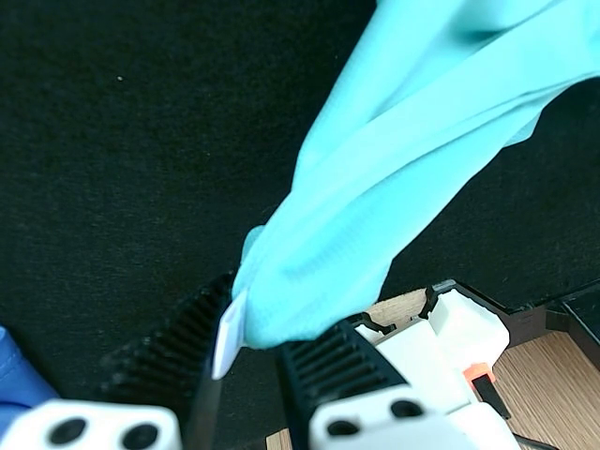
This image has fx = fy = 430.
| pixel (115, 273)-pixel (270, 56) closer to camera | pixel (270, 56) |
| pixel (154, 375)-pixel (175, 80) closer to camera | pixel (154, 375) |
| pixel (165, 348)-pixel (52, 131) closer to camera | pixel (165, 348) |
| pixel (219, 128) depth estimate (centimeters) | 16.2 |
